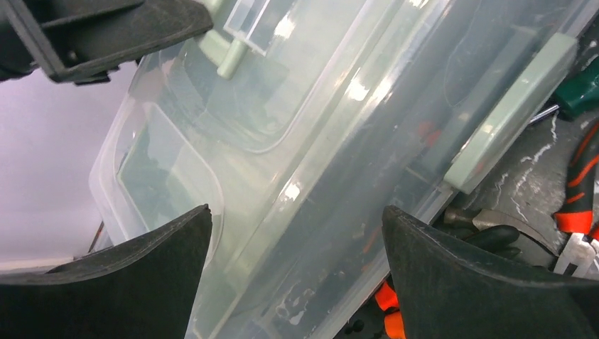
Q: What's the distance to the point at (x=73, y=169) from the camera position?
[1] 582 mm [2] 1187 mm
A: 1
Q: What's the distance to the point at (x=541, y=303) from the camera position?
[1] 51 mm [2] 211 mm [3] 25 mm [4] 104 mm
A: 1
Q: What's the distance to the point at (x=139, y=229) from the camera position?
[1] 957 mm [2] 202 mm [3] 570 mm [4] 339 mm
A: 2
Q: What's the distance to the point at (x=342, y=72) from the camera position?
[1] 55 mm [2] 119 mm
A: 2
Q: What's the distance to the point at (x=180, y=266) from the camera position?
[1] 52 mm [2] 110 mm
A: 2
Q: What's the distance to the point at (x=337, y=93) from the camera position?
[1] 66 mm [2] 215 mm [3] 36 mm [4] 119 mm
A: 4
